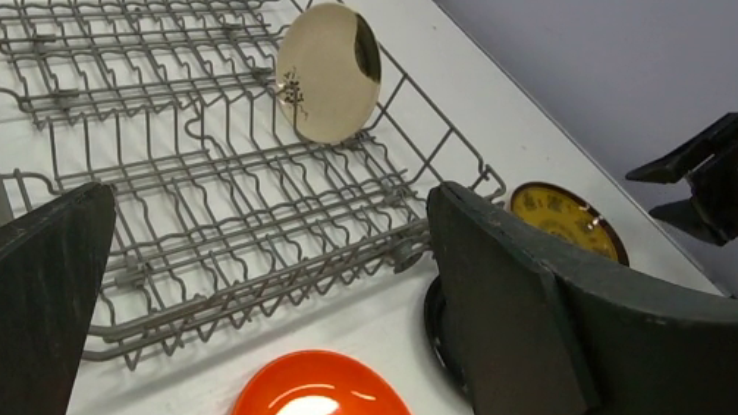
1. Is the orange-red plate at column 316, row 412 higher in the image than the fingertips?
no
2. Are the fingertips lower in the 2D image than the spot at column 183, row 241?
no
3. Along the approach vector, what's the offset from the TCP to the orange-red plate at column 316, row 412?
2.2 cm
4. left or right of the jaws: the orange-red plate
right
